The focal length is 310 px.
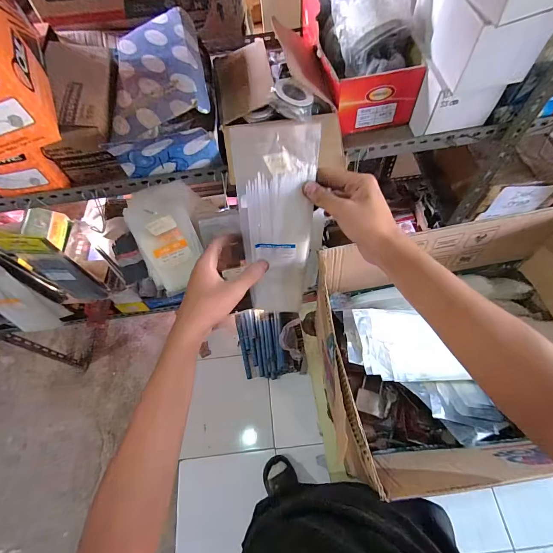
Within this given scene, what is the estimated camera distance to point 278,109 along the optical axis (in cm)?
54.7

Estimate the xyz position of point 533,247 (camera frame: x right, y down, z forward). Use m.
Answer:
(0.492, -0.054, 0.597)

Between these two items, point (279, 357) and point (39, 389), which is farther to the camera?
point (39, 389)

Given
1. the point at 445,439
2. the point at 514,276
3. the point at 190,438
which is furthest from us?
the point at 190,438

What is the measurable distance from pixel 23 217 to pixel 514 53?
142.9 cm

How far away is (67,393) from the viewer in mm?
1554

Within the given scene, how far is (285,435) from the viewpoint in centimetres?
131.7

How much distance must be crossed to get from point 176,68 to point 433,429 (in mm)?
748

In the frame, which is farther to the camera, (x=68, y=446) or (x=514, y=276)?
(x=68, y=446)

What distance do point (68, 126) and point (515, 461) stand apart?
0.80m

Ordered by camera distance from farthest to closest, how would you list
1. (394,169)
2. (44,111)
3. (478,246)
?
(394,169) > (478,246) > (44,111)

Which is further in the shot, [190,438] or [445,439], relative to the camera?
[190,438]

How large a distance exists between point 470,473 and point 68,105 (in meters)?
0.79

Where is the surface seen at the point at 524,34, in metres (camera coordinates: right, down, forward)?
(0.335, -0.326, 0.426)

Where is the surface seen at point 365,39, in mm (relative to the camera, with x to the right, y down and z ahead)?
(149, -398, 531)

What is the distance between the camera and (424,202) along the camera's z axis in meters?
1.09

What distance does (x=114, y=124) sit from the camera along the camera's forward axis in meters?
0.56

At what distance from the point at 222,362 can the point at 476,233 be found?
3.957 feet

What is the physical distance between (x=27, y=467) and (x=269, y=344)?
1.21 meters

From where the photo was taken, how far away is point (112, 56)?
2.072ft

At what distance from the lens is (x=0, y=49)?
0.41m

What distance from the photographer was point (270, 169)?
0.38 metres

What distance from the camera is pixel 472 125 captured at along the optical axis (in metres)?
0.57
